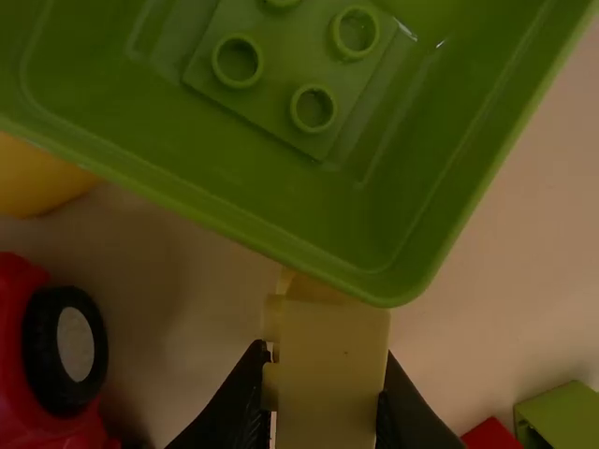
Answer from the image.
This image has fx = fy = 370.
1. For point (489, 389) and point (316, 109), which is farther from the camera?
Point (489, 389)
2. For point (161, 176) and point (160, 401), which is farther from the camera?
Point (160, 401)
3. For point (446, 290) and point (162, 23), which is farther from the camera?
Point (446, 290)
